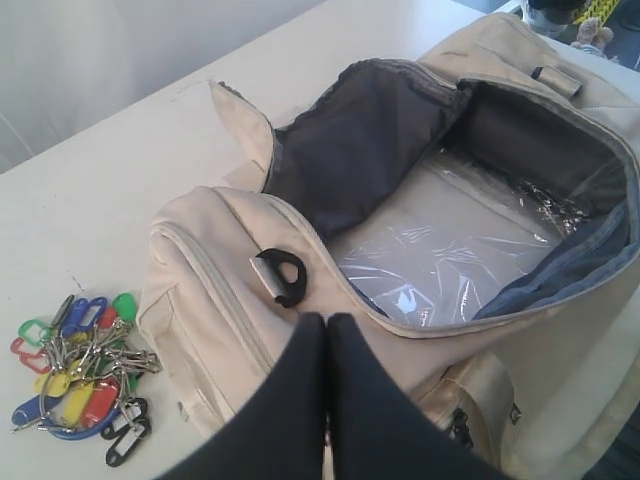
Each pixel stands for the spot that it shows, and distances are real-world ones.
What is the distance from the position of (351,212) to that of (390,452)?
1.499ft

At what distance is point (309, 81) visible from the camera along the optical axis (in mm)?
789

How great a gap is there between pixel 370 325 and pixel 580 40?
200.6 cm

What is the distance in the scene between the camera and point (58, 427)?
1.501 feet

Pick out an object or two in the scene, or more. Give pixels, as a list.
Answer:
- black strap ring [281,278]

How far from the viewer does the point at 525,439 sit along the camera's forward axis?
41.6cm

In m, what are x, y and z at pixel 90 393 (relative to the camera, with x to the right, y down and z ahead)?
(-0.218, 0.168, 0.475)

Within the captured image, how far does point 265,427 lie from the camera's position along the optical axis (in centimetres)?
7.1

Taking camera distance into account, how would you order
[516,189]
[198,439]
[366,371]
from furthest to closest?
1. [516,189]
2. [198,439]
3. [366,371]

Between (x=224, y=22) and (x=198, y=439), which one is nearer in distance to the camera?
(x=198, y=439)

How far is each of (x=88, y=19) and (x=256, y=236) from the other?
53.5 cm

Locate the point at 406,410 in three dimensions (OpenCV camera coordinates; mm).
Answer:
(14, 30, 76)

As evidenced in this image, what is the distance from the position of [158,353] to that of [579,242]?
38.2 centimetres

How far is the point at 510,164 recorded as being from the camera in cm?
55.2

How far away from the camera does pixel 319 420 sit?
3.08 inches

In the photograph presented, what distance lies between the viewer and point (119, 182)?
67.5cm

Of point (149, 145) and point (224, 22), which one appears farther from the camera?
point (224, 22)

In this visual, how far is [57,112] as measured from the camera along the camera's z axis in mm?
767
